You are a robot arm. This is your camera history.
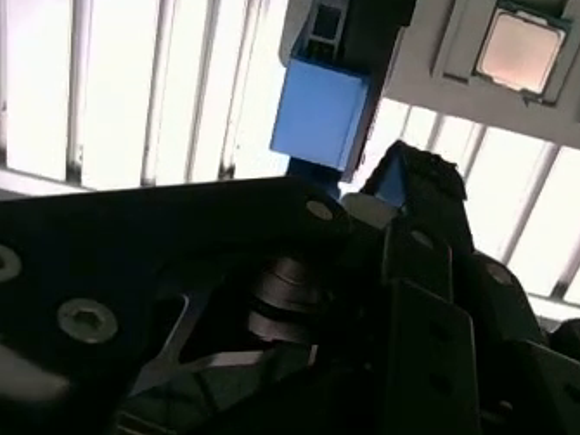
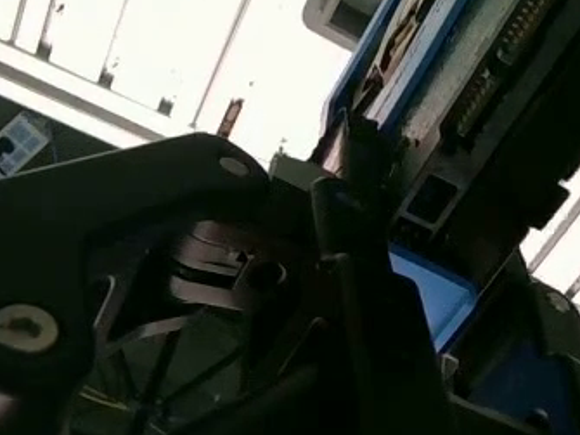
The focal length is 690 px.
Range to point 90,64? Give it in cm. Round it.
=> 45 centimetres
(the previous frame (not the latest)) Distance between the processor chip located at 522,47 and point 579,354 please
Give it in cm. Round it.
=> 22 centimetres
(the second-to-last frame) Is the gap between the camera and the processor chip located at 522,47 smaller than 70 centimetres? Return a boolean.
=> true
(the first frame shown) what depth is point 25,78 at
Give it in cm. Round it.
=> 36 centimetres
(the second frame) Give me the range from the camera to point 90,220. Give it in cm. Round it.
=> 9 centimetres
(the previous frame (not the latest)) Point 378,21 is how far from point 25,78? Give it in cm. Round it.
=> 25 centimetres
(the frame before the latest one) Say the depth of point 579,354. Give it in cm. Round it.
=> 11 centimetres
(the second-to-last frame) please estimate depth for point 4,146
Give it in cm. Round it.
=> 39 centimetres
